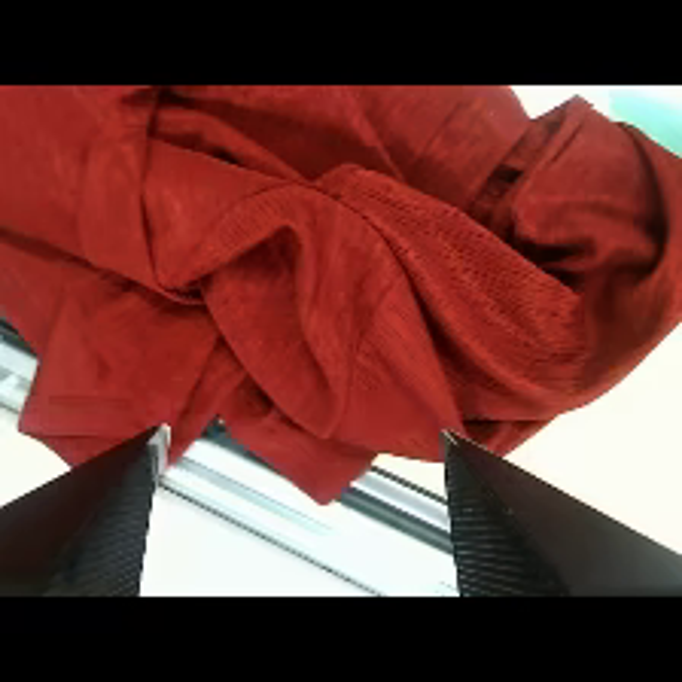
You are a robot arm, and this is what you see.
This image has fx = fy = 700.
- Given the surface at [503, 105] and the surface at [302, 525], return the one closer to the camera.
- The surface at [503, 105], I think.
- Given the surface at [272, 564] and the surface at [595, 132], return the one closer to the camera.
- The surface at [595, 132], I think.
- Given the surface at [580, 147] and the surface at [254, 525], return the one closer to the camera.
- The surface at [580, 147], I think.
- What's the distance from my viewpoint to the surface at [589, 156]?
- Roughly 13 inches.
